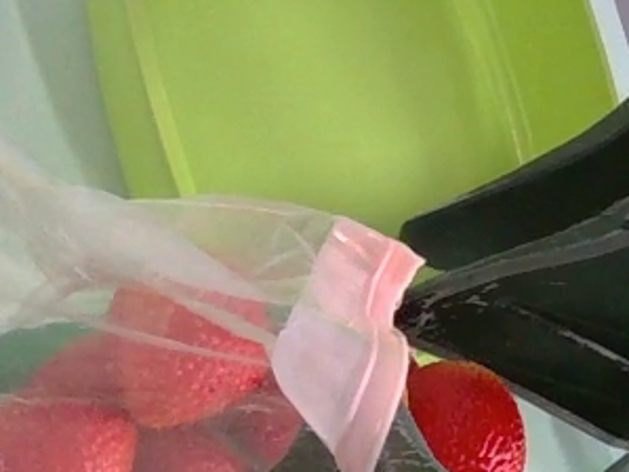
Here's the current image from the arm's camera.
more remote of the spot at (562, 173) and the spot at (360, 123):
The spot at (360, 123).
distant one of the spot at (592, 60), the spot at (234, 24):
The spot at (592, 60).
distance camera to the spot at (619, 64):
78.9 cm.
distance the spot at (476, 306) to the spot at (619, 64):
60.8 cm.
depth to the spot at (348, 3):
56.8 cm.
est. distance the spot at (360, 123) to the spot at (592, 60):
17.6 cm.
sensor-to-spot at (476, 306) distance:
25.1 cm.
